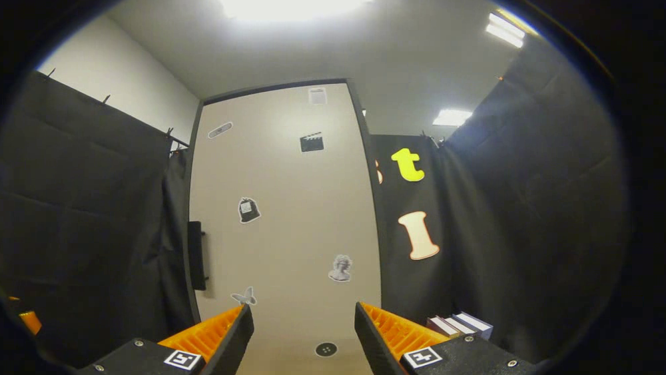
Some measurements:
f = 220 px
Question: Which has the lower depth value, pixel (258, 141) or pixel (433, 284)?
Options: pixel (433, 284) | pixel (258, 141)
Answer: pixel (258, 141)

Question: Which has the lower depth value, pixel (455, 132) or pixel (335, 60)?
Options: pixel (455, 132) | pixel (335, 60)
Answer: pixel (455, 132)

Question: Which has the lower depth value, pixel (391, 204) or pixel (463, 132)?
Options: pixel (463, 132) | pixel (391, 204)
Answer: pixel (463, 132)

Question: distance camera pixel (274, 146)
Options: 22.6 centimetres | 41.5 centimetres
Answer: 41.5 centimetres

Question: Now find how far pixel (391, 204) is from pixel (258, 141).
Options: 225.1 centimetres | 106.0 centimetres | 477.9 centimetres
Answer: 106.0 centimetres

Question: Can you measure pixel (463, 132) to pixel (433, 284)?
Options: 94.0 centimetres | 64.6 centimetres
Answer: 94.0 centimetres

